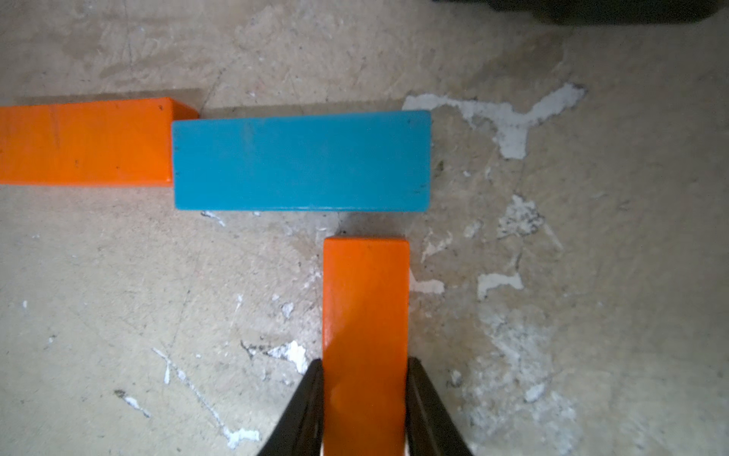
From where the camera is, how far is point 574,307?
0.090 metres

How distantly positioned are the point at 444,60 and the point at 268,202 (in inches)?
3.06

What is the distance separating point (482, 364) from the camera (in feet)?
0.310

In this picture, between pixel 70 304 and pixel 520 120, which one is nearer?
pixel 520 120

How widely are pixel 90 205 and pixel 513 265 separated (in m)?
0.179

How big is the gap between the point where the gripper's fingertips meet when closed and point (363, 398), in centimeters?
1.1

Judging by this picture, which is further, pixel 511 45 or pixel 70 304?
pixel 70 304

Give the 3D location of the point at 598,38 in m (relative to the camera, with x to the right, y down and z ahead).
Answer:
(0.079, -0.058, 0.085)

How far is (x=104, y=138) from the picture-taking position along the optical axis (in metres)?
0.095

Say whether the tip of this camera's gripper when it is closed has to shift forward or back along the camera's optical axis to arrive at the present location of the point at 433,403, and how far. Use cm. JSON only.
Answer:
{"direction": "back", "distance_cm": 2.3}

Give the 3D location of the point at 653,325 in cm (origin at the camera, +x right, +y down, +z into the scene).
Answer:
(9.9, 3.1, 8.6)

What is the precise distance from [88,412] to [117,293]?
0.185 ft

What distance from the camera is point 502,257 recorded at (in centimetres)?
9.2

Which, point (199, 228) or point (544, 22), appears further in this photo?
point (199, 228)

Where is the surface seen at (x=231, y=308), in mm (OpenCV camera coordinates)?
(-55, 32, 107)

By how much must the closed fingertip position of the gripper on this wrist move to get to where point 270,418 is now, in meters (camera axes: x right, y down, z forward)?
(-0.039, 0.024, 0.012)

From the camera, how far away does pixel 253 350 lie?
0.107 metres

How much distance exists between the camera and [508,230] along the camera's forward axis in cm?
9.1

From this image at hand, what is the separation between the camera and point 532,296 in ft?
0.299

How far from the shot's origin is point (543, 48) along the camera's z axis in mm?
87

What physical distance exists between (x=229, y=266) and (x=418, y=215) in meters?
0.079

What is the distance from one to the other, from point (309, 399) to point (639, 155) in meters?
0.128

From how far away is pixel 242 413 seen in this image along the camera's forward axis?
0.109 meters

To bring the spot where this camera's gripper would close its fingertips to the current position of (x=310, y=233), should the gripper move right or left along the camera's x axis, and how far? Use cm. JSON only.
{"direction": "left", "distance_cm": 2.1}
